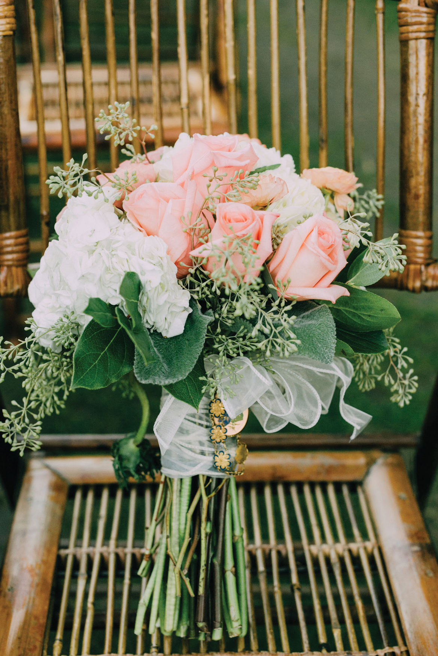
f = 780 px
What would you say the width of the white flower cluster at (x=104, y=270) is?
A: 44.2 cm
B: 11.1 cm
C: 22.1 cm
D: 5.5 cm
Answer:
B
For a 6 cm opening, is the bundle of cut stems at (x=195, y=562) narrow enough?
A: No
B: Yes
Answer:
A
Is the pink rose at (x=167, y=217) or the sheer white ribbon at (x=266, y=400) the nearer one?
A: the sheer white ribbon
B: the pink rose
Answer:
B
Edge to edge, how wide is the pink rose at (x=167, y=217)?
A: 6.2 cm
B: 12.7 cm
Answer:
A
